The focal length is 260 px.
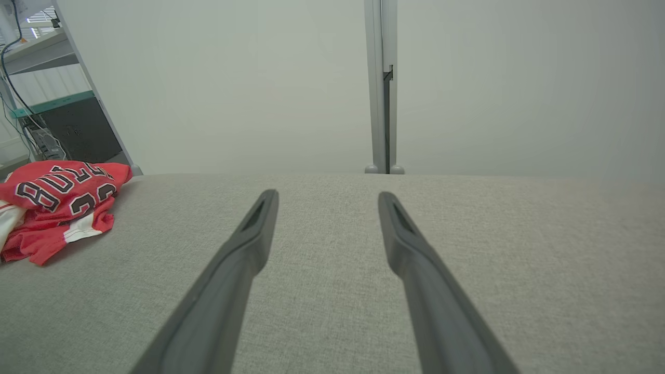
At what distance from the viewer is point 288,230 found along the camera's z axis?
0.306m

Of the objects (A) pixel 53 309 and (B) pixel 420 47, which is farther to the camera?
(B) pixel 420 47

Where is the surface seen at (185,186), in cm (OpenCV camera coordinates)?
(-27.6, 0.4, 47.9)

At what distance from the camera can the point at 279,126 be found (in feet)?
2.443

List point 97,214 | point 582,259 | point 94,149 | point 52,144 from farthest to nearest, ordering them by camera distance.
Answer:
point 94,149, point 52,144, point 97,214, point 582,259

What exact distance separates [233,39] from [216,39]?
0.050 metres

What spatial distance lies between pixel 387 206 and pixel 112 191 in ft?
1.716

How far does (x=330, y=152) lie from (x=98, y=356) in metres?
0.620

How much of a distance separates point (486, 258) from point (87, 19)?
1.182 metres

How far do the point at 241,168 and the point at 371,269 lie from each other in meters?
0.722

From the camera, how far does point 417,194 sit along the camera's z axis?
1.147ft

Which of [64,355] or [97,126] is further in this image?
[97,126]

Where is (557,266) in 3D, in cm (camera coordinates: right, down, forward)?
(20.3, 7.3, 21.9)

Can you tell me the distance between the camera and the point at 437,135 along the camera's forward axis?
63.2 cm

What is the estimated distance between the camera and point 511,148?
59.5 cm

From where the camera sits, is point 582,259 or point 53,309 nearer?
point 582,259

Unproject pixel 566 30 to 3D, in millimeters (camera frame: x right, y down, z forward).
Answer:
(452, -296, 460)

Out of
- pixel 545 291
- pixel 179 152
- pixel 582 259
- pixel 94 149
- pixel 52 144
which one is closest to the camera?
pixel 545 291

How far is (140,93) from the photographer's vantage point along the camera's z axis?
825 millimetres

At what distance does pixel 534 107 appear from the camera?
540 millimetres

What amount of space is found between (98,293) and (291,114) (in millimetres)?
569

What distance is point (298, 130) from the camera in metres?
0.732

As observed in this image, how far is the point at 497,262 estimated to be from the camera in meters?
0.231
